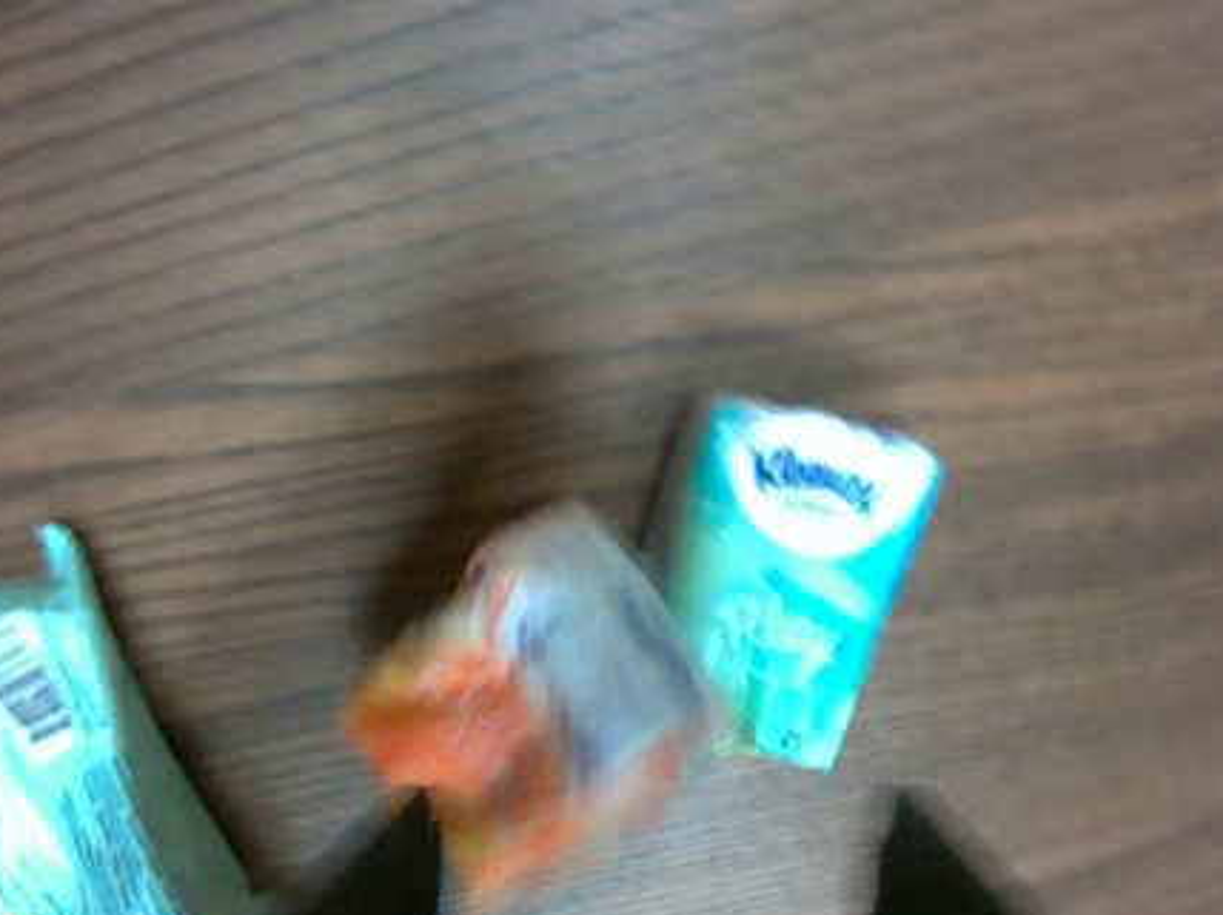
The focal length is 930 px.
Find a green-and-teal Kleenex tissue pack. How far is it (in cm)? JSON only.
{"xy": [799, 500], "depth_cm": 18.2}
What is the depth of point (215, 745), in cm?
21.2
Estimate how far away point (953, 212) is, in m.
0.20
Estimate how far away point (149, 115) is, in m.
0.18
